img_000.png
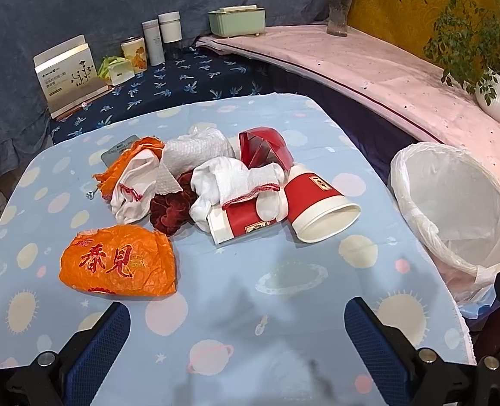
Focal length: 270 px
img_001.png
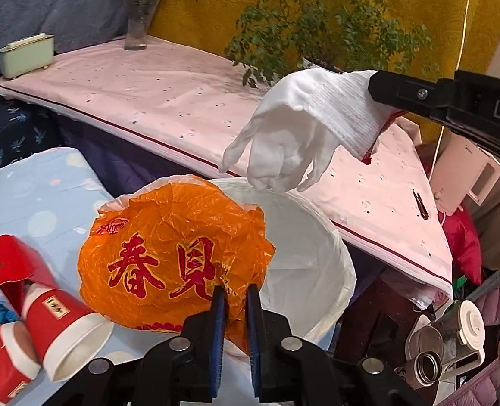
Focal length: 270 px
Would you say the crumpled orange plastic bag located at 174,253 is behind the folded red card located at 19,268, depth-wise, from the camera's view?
No.
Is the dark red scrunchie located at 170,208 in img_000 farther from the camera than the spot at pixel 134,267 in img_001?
Yes.
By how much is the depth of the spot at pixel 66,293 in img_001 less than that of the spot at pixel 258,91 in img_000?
26.1 inches.
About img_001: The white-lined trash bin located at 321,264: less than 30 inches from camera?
Yes.
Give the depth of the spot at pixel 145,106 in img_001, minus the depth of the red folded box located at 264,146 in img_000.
7.2 inches.
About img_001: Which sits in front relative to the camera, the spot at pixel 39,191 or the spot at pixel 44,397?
The spot at pixel 44,397.
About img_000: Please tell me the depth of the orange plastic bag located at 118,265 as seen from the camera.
~9.6 inches.
